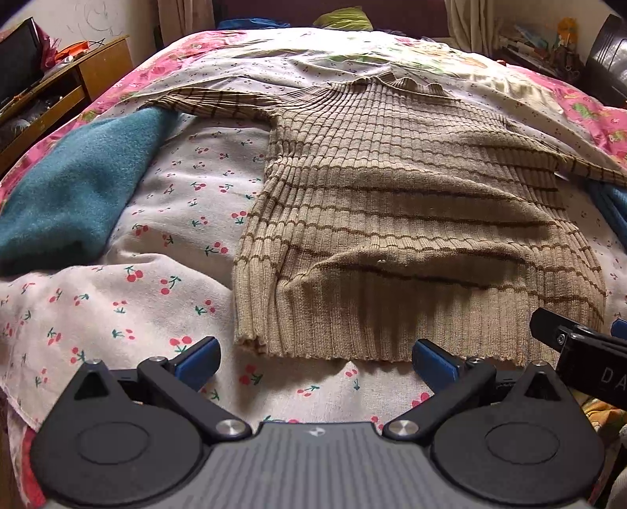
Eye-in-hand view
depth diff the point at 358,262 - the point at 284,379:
4 cm
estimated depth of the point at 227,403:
14 cm
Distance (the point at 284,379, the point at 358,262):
9 cm
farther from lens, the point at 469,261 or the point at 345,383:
The point at 469,261
